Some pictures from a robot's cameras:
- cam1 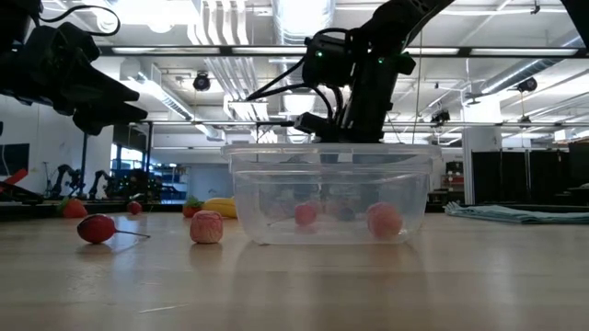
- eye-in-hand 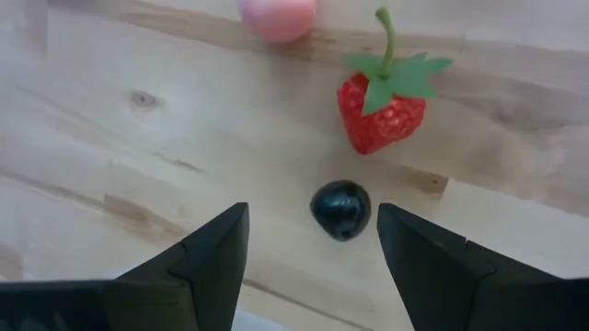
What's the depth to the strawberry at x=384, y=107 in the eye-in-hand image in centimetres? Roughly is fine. 10 centimetres
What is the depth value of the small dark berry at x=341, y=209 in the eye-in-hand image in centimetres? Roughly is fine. 12 centimetres
